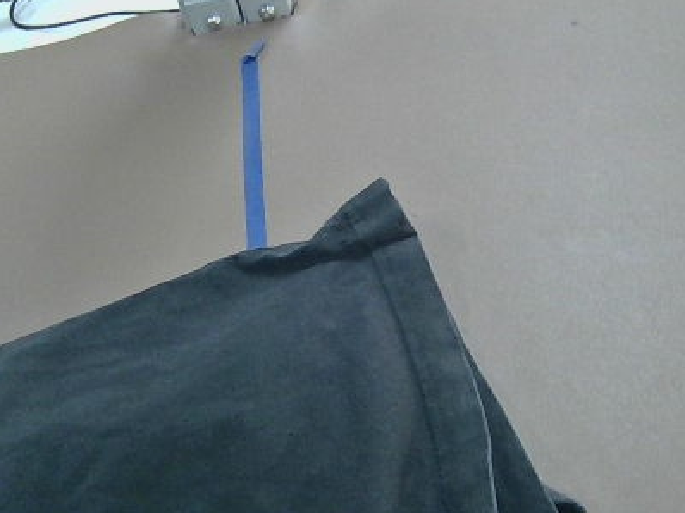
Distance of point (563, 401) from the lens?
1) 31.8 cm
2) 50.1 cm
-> 1) 31.8 cm
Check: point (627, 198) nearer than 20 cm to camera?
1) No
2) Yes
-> 1) No
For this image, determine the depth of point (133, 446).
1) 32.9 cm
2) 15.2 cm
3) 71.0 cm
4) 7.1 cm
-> 1) 32.9 cm
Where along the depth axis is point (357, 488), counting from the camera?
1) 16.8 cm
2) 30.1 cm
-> 2) 30.1 cm
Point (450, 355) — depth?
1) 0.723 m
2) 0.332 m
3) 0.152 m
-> 2) 0.332 m
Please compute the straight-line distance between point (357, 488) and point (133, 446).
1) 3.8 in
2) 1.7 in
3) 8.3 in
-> 1) 3.8 in
